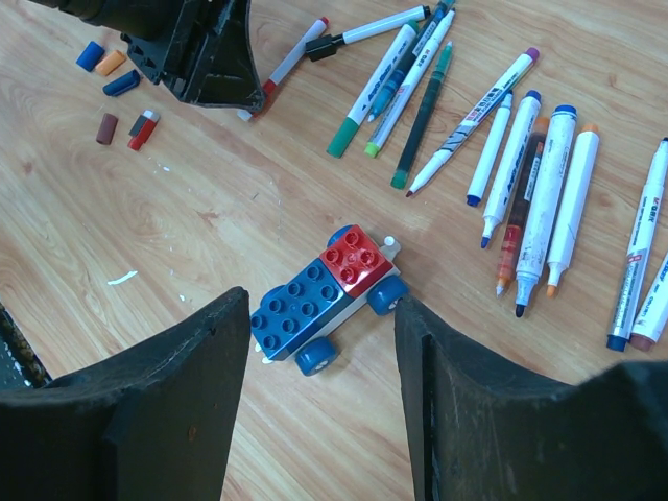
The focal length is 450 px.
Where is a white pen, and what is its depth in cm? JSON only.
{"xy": [651, 192], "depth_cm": 25.8}
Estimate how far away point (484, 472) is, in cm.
6.1
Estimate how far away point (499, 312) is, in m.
0.280
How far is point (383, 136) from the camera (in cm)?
33.2
